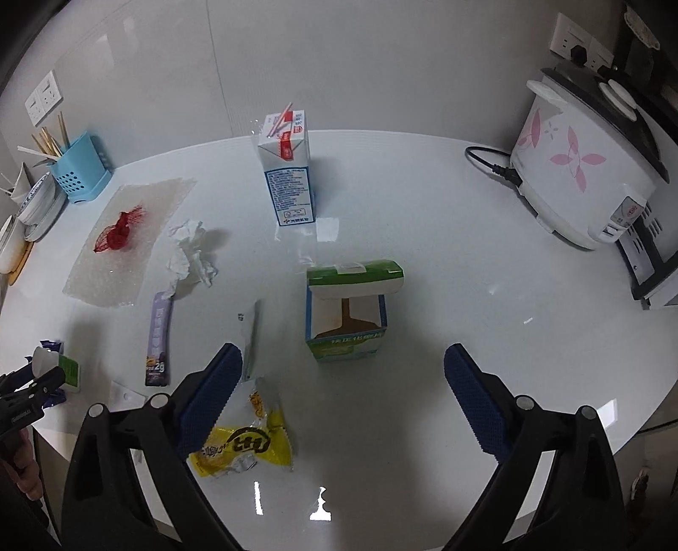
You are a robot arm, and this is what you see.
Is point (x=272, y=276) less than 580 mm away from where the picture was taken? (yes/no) Yes
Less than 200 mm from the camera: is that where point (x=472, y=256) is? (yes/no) No
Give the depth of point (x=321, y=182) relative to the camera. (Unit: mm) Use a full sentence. The scene depth at point (x=321, y=182) is 317 mm.
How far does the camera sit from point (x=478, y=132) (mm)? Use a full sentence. The range from the camera to point (x=478, y=132) is 370 mm.
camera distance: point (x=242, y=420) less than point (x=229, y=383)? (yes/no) No
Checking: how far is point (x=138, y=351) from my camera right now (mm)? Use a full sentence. Relative to the camera, point (x=138, y=351) sits at a depth of 199 mm.
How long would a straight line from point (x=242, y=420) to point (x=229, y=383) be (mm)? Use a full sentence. The vector from point (x=242, y=420) to point (x=229, y=383) has a length of 115 mm.
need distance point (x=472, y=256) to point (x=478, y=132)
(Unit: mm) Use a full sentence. In the real scene, point (x=472, y=256) and point (x=478, y=132) are separated by 273 mm, point to point.
